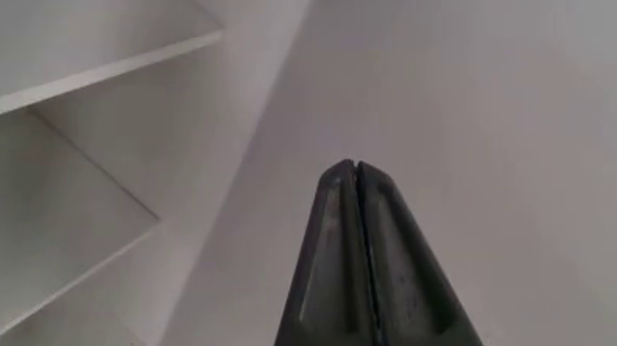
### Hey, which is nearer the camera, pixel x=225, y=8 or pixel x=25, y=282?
pixel x=225, y=8

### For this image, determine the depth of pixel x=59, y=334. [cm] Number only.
65.6

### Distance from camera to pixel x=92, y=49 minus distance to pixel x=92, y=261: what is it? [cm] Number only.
-19.3

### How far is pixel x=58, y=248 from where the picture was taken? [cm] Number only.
50.4

